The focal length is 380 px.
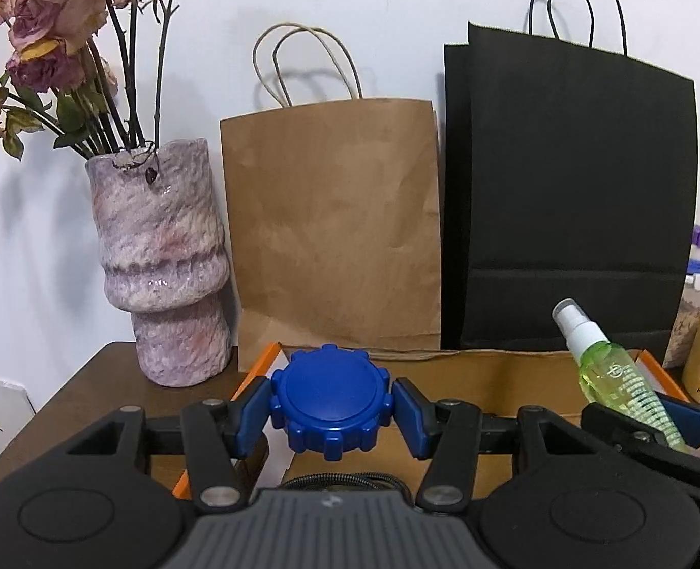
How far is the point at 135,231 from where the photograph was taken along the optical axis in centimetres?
28.2

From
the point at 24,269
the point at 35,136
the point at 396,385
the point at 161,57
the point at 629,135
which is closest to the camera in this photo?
the point at 396,385

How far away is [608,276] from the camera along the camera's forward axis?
28.6cm

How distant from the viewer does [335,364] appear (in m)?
0.157

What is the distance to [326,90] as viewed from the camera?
352 millimetres

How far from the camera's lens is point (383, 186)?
1.054ft

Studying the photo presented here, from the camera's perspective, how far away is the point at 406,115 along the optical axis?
30.8cm

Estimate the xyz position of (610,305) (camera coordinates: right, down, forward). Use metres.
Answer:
(0.245, 0.019, 0.295)

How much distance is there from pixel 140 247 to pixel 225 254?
0.331 ft

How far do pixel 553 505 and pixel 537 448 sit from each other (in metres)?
0.023

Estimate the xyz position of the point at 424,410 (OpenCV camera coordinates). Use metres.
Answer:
(0.024, 0.040, 0.114)

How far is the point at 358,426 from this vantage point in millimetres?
131

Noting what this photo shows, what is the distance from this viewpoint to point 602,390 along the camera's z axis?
14.7 centimetres

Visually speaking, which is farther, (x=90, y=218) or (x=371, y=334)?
(x=90, y=218)

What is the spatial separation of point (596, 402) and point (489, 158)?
0.192 metres

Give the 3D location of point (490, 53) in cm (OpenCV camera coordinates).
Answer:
(11.0, -17.7, 23.8)

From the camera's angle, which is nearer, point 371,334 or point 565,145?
point 565,145

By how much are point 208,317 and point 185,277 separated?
0.061 m

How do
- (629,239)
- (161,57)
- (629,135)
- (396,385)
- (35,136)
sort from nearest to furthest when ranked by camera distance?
(396,385) → (161,57) → (629,135) → (629,239) → (35,136)

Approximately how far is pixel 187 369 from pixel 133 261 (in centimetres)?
12.6

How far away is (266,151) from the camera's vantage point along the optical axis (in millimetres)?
333

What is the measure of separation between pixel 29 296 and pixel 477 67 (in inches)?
27.25
